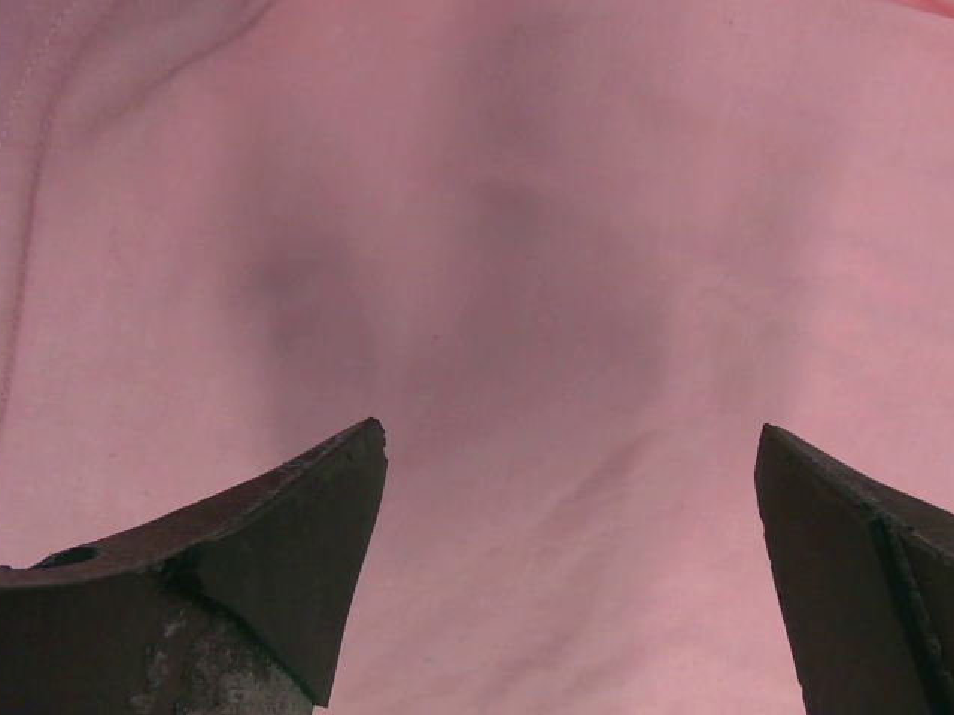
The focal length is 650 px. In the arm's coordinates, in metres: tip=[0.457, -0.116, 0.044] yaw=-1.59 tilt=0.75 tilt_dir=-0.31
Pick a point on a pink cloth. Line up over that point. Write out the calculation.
Pink cloth: at (577, 231)
Going straight down, the gripper lands at: (540, 408)
Gap right in the picture ~ 0.009 m
Gap up in the picture ~ 0.048 m
Picture right, in the arm's axes = (cos(yaw), sin(yaw)) = (cos(-1.59), sin(-1.59)) = (-0.019, -1.000)
Picture up, in the arm's axes = (-sin(yaw), cos(yaw)) = (1.000, -0.019)
Move = gap right * picture right + gap up * picture up = 0.009 * (-0.019, -1.000) + 0.048 * (1.000, -0.019) = (0.048, -0.010) m
New position = tip + move = (0.457, -0.116) + (0.048, -0.010) = (0.505, -0.126) m
Distance to move = sqrt(0.048**2 + (-0.010)**2) = 0.049 m
Lined up before moving (within 0.02 m)? 0.049 >= 0.02, so no
